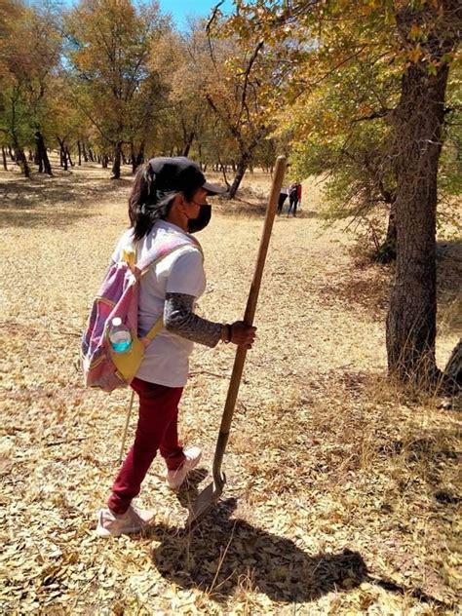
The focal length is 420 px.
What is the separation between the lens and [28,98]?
24828 mm

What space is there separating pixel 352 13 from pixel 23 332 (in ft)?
17.5

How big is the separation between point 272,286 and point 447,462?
20.7 feet

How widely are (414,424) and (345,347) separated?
97.3 inches

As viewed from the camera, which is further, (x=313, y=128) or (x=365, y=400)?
(x=313, y=128)

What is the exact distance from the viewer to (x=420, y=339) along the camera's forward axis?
14.7ft

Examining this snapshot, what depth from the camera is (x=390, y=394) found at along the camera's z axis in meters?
4.35

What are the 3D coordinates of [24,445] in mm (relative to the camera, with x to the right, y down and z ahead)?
(-1661, 1111, 3393)

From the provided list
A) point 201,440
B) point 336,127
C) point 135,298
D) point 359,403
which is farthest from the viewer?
point 336,127

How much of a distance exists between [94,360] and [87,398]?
225cm

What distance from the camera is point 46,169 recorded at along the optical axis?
30734mm

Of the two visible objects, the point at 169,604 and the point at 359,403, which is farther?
the point at 359,403

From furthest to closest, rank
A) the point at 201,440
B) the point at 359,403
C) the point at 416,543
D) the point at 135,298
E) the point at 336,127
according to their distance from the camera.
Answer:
the point at 336,127 > the point at 359,403 > the point at 201,440 > the point at 416,543 > the point at 135,298

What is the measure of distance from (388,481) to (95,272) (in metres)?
8.08

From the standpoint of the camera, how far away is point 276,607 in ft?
7.11

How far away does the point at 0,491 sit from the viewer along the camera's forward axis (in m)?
2.86

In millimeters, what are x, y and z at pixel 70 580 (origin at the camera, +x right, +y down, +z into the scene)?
(-863, 1467, 2268)

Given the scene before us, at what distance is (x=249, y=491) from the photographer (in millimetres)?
3002

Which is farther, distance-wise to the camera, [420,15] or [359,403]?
[359,403]

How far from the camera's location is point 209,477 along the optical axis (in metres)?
3.13

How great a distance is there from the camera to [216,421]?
12.8 feet

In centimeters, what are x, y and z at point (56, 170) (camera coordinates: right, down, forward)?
(-1535, -1210, 3694)

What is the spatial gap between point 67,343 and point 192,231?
401 centimetres
